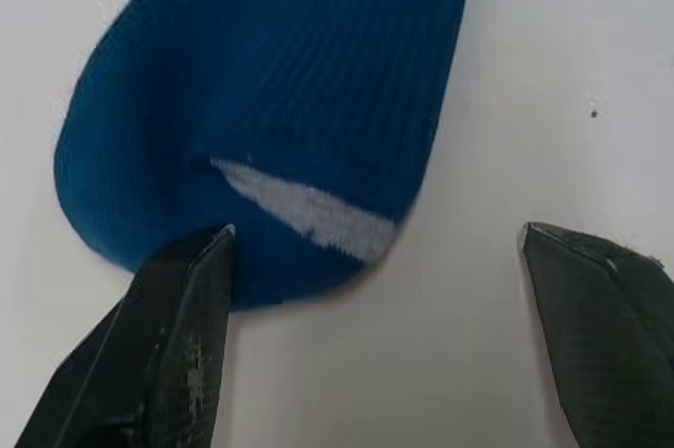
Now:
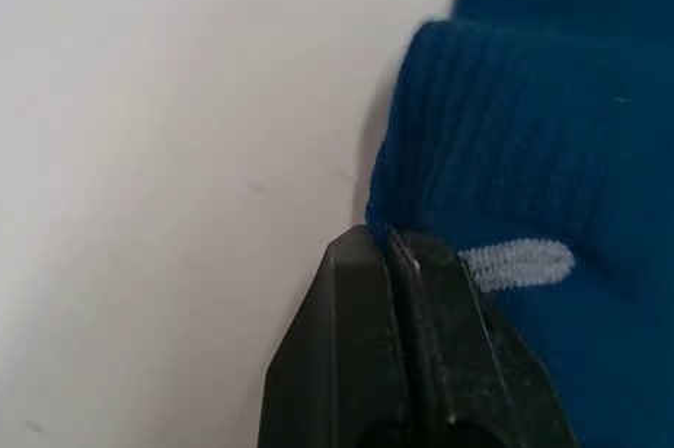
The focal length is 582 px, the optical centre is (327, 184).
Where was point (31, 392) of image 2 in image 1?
out of view
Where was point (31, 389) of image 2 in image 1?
out of view
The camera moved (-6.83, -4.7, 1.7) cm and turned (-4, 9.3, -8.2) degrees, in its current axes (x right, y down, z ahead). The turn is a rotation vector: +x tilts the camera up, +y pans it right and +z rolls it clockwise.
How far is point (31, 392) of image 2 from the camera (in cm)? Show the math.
In image 1: out of view, so can't triangulate
Depth by eye ~ 9.3 cm
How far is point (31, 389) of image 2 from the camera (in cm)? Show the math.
In image 1: out of view, so can't triangulate
Depth by eye ~ 9.3 cm
